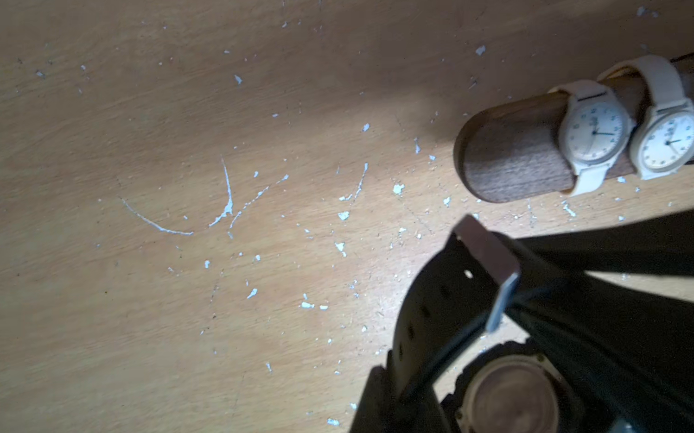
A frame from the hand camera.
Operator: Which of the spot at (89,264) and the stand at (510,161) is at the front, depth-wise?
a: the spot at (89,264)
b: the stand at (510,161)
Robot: b
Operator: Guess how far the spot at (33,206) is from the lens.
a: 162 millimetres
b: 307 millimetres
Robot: b
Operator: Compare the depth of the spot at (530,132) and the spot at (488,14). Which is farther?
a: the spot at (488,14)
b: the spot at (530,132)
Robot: a
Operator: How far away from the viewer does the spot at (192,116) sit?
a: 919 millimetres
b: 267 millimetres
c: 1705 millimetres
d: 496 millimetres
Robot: b
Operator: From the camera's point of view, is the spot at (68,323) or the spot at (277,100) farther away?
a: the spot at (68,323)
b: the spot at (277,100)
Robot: a
